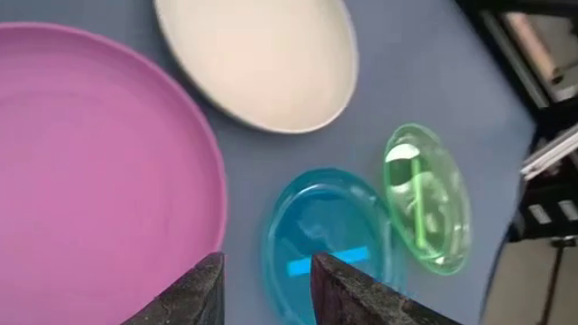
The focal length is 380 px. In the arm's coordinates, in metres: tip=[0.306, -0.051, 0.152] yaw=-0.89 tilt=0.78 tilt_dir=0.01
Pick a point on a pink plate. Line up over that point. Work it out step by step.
Pink plate: at (46, 175)
Going straight down, the gripper lands at: (138, 285)
Error right in the image: about -0.056 m
Error up in the image: about 0.062 m
Image right, in the arm's axes = (cos(yaw), sin(yaw)) = (cos(-0.89), sin(-0.89)) = (0.629, -0.777)
Image up, in the arm's axes = (-sin(yaw), cos(yaw)) = (0.777, 0.629)
Move = error right * image right + error up * image up = -0.056 * (0.629, -0.777) + 0.062 * (0.777, 0.629) = (0.013, 0.083) m
Goal = tip + move = (0.306, -0.051) + (0.013, 0.083) = (0.319, 0.032) m
Distance to move = sqrt(0.013^2 + 0.083^2) = 0.084 m
Lined up before moving (within 0.02 m)? 0.084 >= 0.02, so no
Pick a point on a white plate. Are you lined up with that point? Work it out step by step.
White plate: at (264, 48)
Going straight down, the gripper lands at: (138, 285)
Error right in the image: about 0.095 m
Error up in the image: about 0.197 m
Image right, in the arm's axes = (cos(yaw), sin(yaw)) = (cos(-0.89), sin(-0.89)) = (0.629, -0.777)
Image up, in the arm's axes = (-sin(yaw), cos(yaw)) = (0.777, 0.629)
Move = error right * image right + error up * image up = 0.095 * (0.629, -0.777) + 0.197 * (0.777, 0.629) = (0.213, 0.050) m
Goal = tip + move = (0.306, -0.051) + (0.213, 0.050) = (0.519, -0.001) m
Distance to move = sqrt(0.213^2 + 0.050^2) = 0.219 m
Lined up (within 0.02 m)? 0.219 >= 0.02, so no
